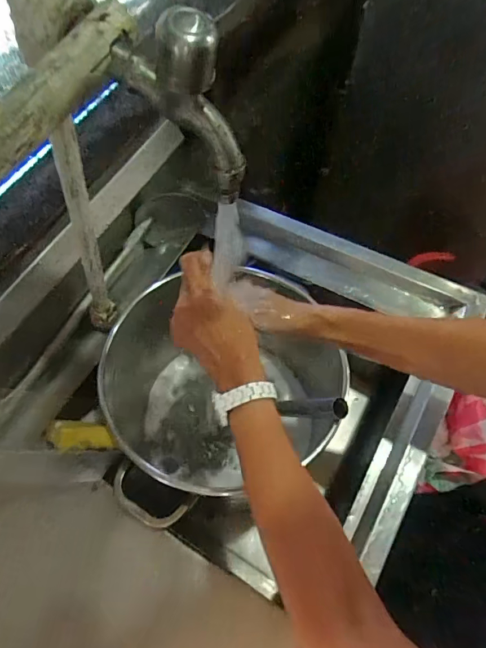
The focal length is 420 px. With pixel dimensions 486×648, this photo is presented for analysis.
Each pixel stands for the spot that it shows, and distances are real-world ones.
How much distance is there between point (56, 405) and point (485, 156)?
0.823 metres

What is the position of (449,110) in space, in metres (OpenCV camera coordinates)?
(0.341, -0.354, 0.711)

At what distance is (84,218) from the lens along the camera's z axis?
0.397 meters

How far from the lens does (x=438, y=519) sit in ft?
1.507

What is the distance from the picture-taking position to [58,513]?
1.967 feet

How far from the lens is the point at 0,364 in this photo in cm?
54.6

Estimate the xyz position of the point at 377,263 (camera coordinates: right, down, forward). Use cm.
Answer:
(19.7, -8.9, 63.3)

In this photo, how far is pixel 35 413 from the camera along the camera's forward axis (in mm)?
565

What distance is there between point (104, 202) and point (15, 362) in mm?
245

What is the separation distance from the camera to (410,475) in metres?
0.493

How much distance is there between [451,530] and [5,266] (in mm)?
565

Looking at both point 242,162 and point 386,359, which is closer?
point 242,162

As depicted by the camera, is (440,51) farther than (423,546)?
Yes

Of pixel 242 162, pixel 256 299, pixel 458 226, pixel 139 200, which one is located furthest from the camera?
pixel 458 226

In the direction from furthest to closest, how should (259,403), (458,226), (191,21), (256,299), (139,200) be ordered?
1. (458,226)
2. (139,200)
3. (256,299)
4. (259,403)
5. (191,21)

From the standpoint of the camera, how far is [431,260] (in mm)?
916

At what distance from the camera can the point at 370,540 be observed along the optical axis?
1.551 feet

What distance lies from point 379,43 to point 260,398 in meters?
0.559

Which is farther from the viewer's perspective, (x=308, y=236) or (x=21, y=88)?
(x=308, y=236)

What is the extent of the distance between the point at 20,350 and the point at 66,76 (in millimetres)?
441

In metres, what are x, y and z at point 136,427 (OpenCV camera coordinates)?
(-0.176, 0.171, 0.696)

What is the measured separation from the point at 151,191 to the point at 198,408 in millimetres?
362

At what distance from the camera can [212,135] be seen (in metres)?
0.226
